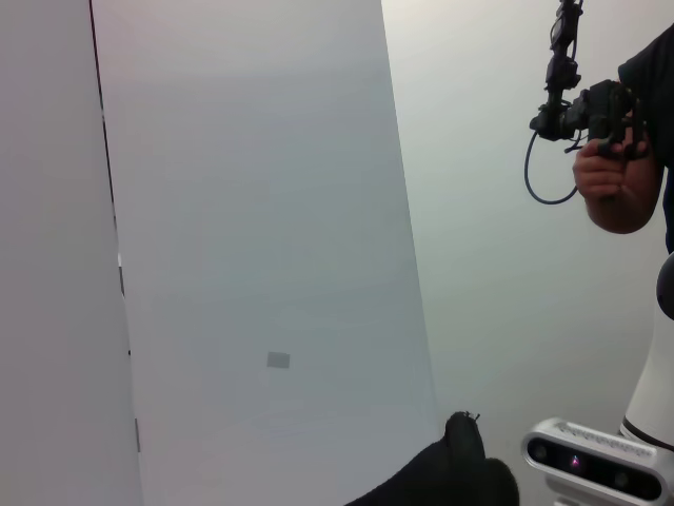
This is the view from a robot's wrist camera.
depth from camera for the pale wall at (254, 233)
approximately 85.9 cm

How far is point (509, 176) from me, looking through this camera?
approximately 238.7 cm

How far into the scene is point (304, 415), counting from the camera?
approximately 84.0 cm

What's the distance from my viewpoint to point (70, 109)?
approximately 80.2 cm

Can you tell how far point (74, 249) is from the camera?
approximately 77.1 cm

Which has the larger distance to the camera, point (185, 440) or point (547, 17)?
point (547, 17)

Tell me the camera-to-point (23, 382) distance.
approximately 64.9 cm

